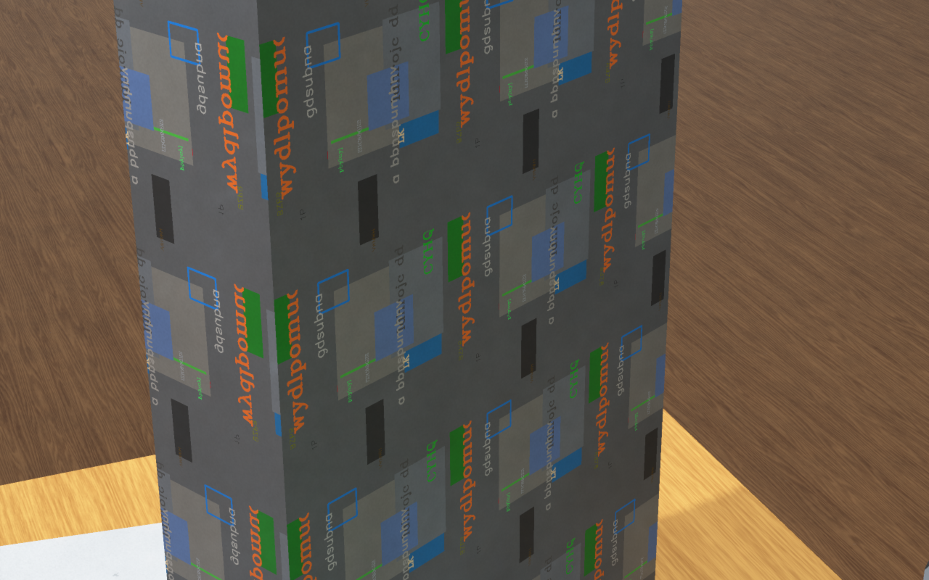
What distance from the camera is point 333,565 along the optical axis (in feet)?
1.739

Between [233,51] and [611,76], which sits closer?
[233,51]

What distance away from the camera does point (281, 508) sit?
507 millimetres

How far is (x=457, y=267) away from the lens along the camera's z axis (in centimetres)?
53.5

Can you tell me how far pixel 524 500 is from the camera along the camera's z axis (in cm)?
59.8

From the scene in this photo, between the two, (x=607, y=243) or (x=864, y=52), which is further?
(x=864, y=52)

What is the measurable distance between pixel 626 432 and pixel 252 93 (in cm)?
23.5

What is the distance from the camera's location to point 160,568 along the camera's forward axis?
72.4 centimetres

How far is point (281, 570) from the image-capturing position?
1.698 feet

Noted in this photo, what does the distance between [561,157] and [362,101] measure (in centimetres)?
9.6

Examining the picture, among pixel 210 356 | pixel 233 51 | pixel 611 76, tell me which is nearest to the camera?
pixel 233 51

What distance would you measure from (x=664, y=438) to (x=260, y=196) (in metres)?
0.392

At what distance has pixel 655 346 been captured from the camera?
2.083ft

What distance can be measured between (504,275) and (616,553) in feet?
0.491

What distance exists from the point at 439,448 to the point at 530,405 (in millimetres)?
45

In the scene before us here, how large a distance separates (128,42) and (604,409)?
22.4 cm

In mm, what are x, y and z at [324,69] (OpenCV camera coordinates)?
(-37, -58, 468)

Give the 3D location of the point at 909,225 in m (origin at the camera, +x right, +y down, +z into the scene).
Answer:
(0.839, -0.121, 3.373)

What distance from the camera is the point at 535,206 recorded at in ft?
1.826

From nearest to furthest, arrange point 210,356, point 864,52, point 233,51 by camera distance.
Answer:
point 233,51
point 210,356
point 864,52

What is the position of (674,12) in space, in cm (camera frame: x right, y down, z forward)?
(6.9, -9.1, 58.4)

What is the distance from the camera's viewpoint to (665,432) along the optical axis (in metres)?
0.826

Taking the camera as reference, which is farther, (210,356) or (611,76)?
(611,76)
